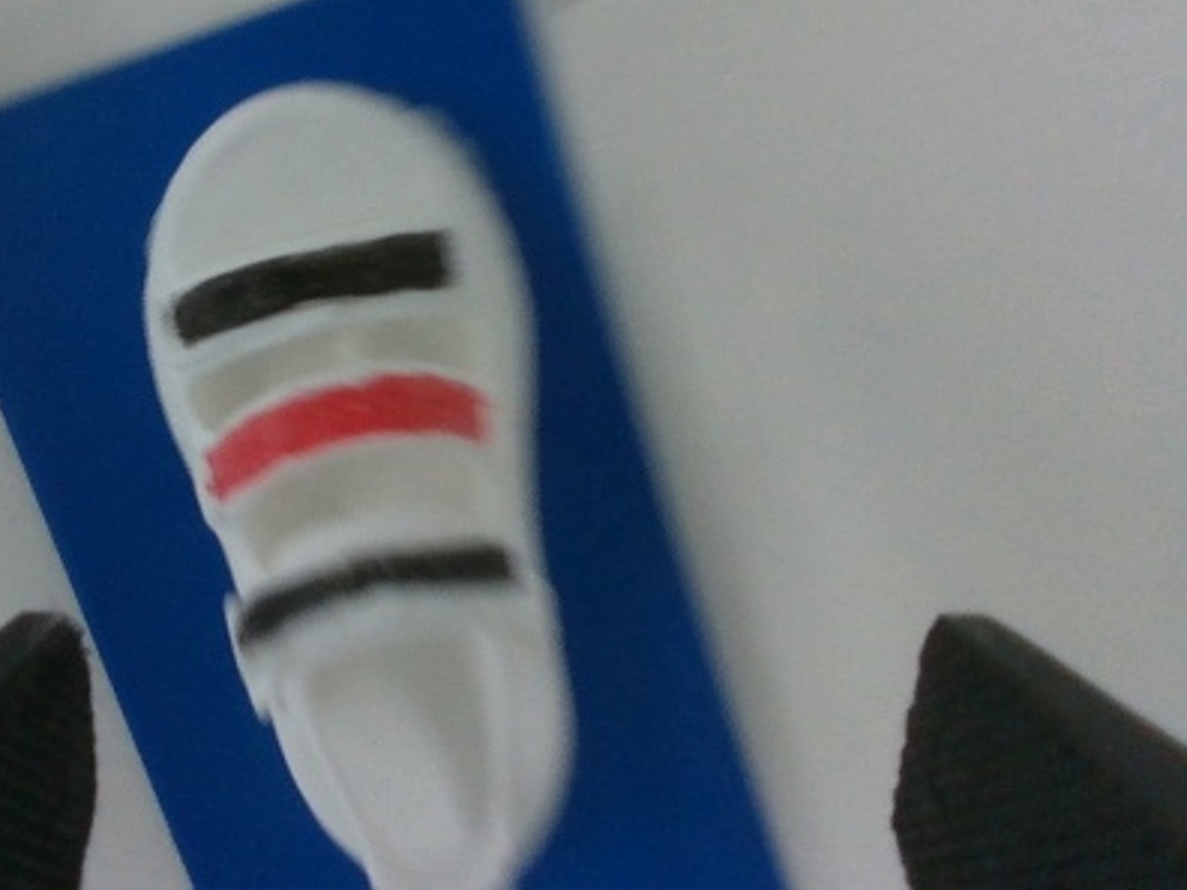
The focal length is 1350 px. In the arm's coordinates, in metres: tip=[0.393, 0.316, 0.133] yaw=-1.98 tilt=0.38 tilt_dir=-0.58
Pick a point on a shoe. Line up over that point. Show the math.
Shoe: pixel (352, 486)
Going straight down, the gripper lands at: (433, 600)
Gap right in the picture: about -0.011 m
Gap up in the picture: about 0.016 m
Picture right, in the arm's axes = (cos(yaw), sin(yaw)) = (cos(-1.98), sin(-1.98)) = (-0.398, -0.917)
Picture up, in the arm's axes = (-sin(yaw), cos(yaw)) = (0.917, -0.398)
Move = gap right * picture right + gap up * picture up = -0.011 * (-0.398, -0.917) + 0.016 * (0.917, -0.398) = (0.019, 0.004) m
Goal = tip + move = (0.393, 0.316) + (0.019, 0.004) = (0.412, 0.320) m
Distance to move = sqrt(0.019^2 + 0.004^2) = 0.019 m
Already lined up (within 0.02 m)? 0.019 < 0.02, so yes
